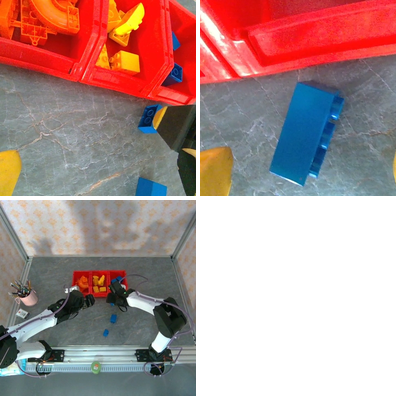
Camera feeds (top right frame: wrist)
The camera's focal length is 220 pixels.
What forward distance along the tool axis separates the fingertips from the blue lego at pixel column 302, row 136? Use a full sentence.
Only counting the approach direction, the blue lego at pixel column 302, row 136 is forward of the fingertip plane by 0.012 m.

